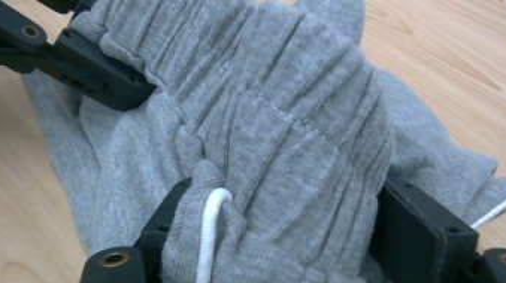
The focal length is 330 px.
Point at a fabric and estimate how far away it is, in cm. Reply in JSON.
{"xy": [273, 118], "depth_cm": 8.4}
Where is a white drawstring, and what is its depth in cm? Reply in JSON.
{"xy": [218, 197], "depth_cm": 8.0}
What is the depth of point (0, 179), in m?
0.15
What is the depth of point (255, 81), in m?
0.09
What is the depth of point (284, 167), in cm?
8.1
